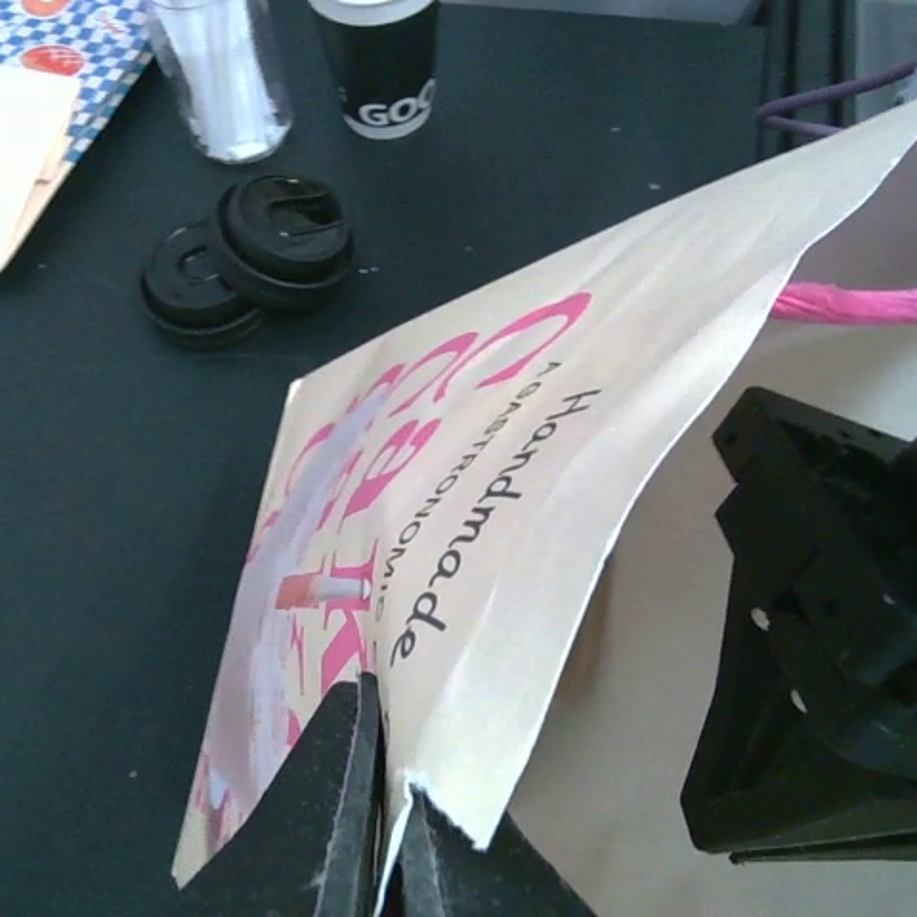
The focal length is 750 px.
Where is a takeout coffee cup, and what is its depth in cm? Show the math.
Location: (379, 39)
Opposite edges: (331, 69), (434, 69)
Size in the image = 434 − 331 = 103 px
Real size ≈ 6.6 cm
Depth = focal length × real size ÷ size in the image = 750 × 6.6 ÷ 103 = 48.1 cm
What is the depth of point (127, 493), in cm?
42.5
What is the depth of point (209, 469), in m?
0.427
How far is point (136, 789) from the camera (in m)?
0.360
